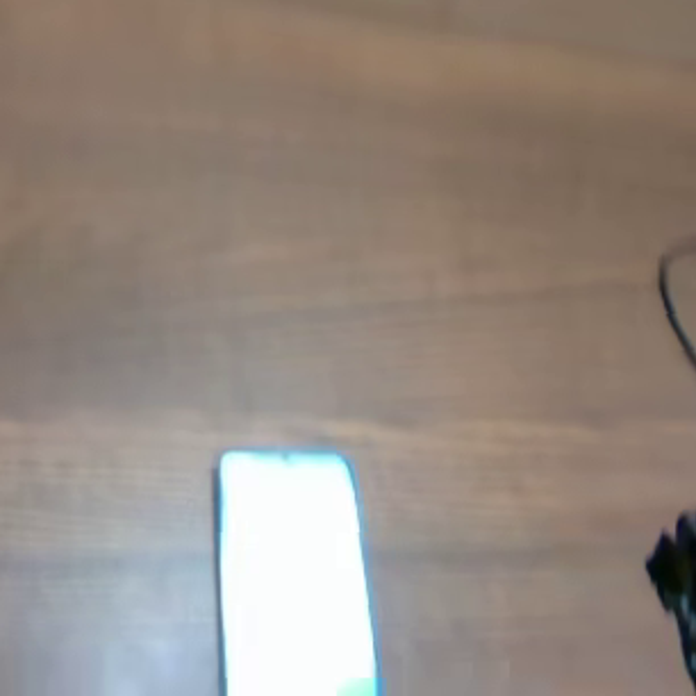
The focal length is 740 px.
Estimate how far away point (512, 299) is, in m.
0.508
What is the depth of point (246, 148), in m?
0.517
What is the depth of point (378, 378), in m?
0.449
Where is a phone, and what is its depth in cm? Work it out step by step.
Location: (296, 626)
Opposite edges: (218, 575), (364, 571)
Size in pixels = sqrt((364 - 218)^2 + (575 - 571)^2) = 146 px
Real size: about 7.5 cm
Depth = focal length * real size / size in pixels = 740 * 7.5 / 146 = 38.0 cm
